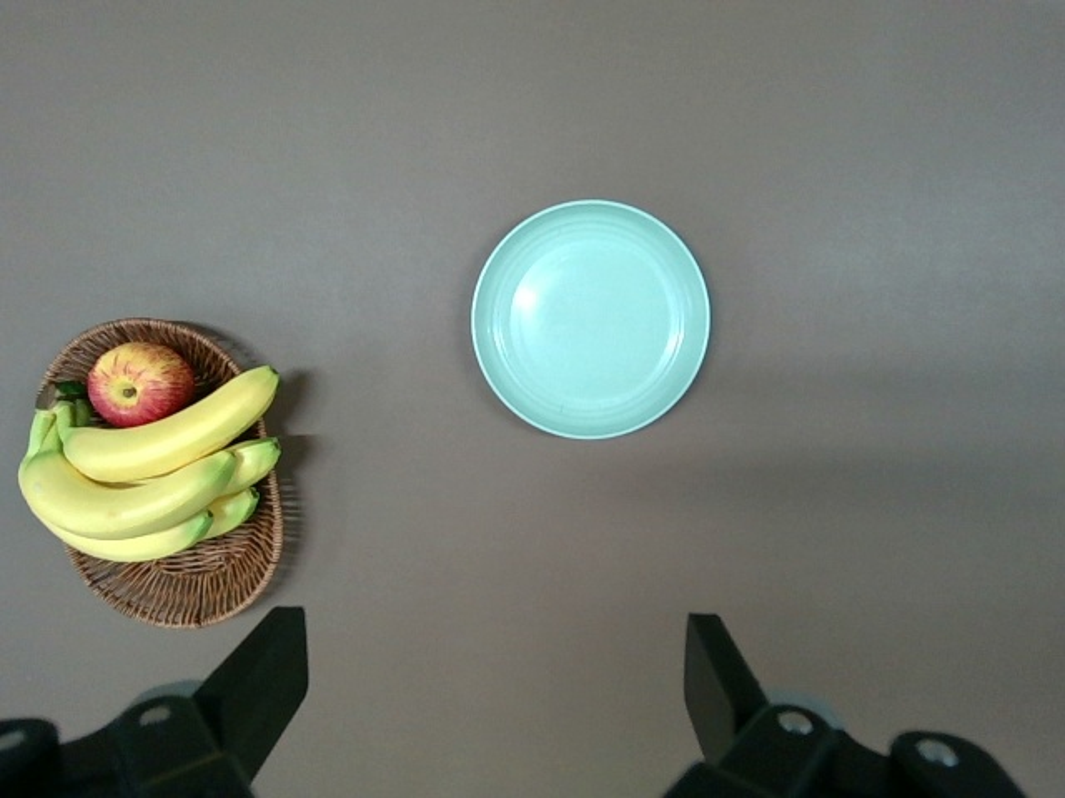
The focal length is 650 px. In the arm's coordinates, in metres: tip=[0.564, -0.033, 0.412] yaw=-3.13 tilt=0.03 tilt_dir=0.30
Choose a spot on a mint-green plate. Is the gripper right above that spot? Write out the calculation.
Mint-green plate: at (589, 315)
Going straight down, the gripper lands at: (540, 430)
Error right in the image ~ 0.045 m
Error up in the image ~ 0.101 m
Image right, in the arm's axes = (cos(yaw), sin(yaw)) = (cos(-3.13), sin(-3.13)) = (-1.000, -0.012)
Image up, in the arm's axes = (-sin(yaw), cos(yaw)) = (0.012, -1.000)
Move = error right * image right + error up * image up = 0.045 * (-1.000, -0.012) + 0.101 * (0.012, -1.000) = (-0.044, -0.102) m
New position = tip + move = (0.564, -0.033) + (-0.044, -0.102) = (0.520, -0.135) m
Distance to move = sqrt((-0.044)**2 + (-0.102)**2) = 0.111 m
Lined up (within 0.02 m)? 0.111 >= 0.02, so no
